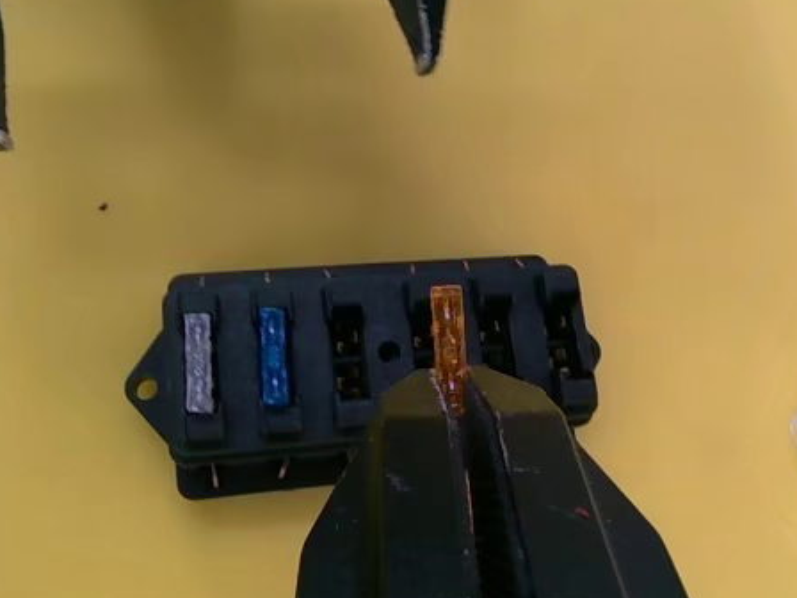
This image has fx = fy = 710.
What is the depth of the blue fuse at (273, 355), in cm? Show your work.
True span ≈ 2.1 cm
Opposite edges: (271, 306), (277, 407)
Span in the image = √((277 − 271)² + (407 − 306)²) = 101 px
Depth = focal length × true span / span in the image = 710 × 2.1 / 101 = 14.8 cm
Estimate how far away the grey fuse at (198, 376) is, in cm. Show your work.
True span ≈ 2.0 cm
Opposite edges: (197, 313), (200, 413)
Span in the image = √((200 − 197)² + (413 − 313)²) = 100 px
Depth = focal length × true span / span in the image = 710 × 2.0 / 100 = 14.2 cm
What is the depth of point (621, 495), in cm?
7.0
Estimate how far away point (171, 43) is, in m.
0.181
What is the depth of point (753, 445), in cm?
18.7
